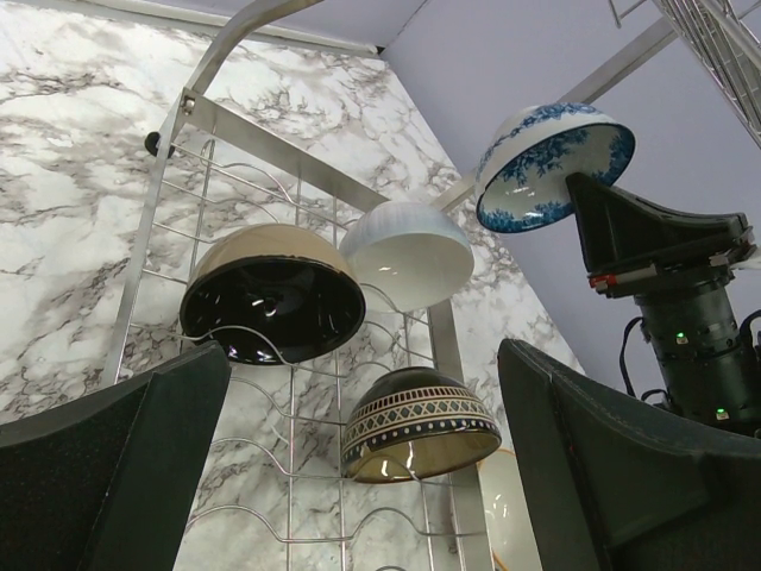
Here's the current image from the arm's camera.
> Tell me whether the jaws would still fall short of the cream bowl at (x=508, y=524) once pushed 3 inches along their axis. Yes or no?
No
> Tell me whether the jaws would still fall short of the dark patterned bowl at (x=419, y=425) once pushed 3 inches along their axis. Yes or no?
No
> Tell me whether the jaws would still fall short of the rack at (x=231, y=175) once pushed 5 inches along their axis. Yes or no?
Yes
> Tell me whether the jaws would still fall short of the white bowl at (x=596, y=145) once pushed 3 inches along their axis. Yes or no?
Yes
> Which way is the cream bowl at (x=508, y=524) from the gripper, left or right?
Right
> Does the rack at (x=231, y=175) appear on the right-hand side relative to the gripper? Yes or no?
No
